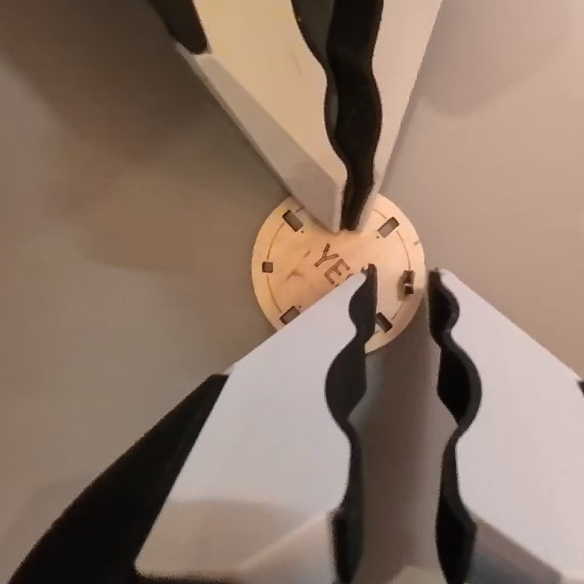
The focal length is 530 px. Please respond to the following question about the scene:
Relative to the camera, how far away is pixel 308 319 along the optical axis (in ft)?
0.37

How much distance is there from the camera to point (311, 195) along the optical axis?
14.0 centimetres

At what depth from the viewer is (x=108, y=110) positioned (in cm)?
17.4

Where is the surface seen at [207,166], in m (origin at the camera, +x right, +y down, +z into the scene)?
(-0.023, -0.037, 0.169)

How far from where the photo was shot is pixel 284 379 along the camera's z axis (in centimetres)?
9.5

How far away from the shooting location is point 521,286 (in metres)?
0.15

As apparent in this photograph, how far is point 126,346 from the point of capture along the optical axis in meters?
0.18

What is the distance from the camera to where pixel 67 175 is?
17.9 cm

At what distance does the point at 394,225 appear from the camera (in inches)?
6.17

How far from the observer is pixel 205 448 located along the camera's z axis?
83 millimetres
